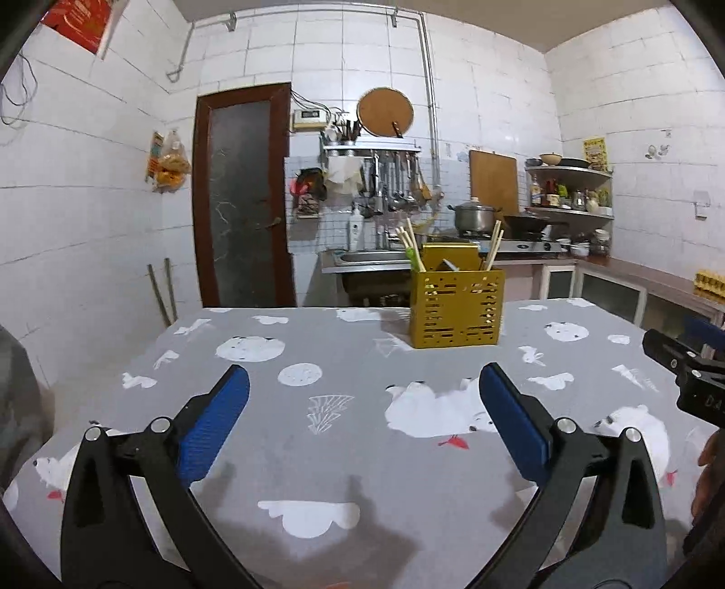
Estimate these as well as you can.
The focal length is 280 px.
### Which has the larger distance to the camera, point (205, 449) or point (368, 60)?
point (368, 60)

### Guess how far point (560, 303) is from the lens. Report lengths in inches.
23 in

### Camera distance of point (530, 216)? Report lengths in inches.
56 in

